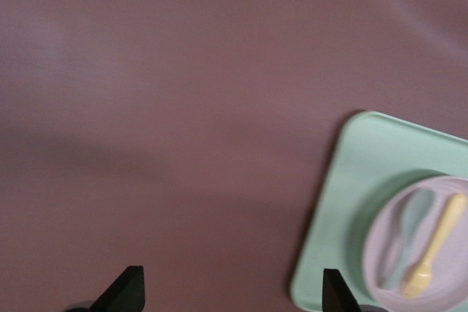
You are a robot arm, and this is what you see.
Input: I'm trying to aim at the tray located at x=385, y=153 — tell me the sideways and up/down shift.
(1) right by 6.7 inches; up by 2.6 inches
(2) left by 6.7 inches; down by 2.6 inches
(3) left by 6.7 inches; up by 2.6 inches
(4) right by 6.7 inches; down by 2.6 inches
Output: 1
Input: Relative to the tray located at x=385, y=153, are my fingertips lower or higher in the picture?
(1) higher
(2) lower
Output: 2
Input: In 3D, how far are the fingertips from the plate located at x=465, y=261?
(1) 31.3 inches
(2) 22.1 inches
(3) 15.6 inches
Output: 3
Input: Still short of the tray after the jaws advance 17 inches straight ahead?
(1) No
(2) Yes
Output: 1
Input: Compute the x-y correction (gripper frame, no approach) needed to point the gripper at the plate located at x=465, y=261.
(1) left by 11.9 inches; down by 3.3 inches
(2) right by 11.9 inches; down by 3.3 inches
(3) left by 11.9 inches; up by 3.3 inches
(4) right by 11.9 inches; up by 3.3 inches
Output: 2
